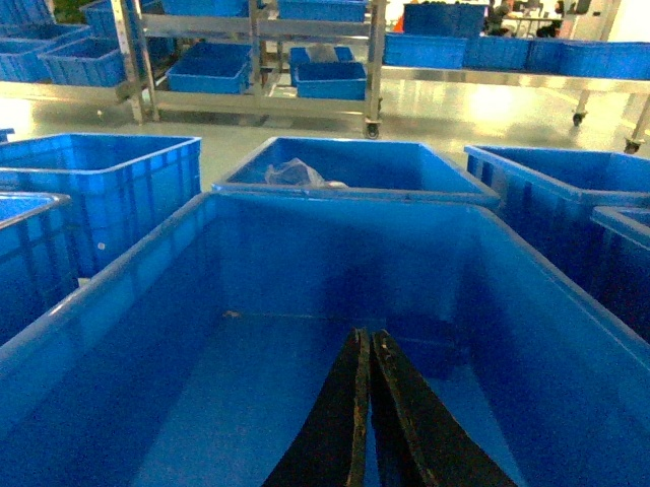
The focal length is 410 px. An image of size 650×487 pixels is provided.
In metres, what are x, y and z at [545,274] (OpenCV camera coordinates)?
(0.154, 0.016, 0.297)

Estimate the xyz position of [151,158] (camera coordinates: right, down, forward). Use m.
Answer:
(-0.304, -0.157, 0.682)

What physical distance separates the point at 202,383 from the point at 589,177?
3.051 feet

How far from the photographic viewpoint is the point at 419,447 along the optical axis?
0.209ft

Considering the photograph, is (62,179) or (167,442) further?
(62,179)

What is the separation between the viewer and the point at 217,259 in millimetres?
478

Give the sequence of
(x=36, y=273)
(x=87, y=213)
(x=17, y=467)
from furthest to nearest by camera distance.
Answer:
(x=87, y=213) → (x=36, y=273) → (x=17, y=467)

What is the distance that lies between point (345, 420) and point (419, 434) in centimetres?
1.2

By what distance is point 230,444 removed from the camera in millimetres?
339

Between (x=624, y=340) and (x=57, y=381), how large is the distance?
299 mm

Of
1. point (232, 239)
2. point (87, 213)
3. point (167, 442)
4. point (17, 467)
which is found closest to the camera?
point (17, 467)

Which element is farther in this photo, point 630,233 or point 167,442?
point 630,233

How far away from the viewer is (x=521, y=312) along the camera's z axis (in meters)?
0.33

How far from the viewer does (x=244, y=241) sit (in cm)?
48.2

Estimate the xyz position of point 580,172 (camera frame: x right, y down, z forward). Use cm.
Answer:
(55.6, -18.0, 92.2)

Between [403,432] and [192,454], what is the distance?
1.047ft

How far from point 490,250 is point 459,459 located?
1.192 ft

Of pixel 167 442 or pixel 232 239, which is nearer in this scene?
pixel 167 442

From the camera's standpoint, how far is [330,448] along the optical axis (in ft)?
0.21

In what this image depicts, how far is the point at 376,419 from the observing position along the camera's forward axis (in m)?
0.09

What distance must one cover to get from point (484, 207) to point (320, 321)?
0.763 feet

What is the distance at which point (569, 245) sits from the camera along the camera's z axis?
515 millimetres

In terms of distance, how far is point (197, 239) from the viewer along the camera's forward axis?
414 mm
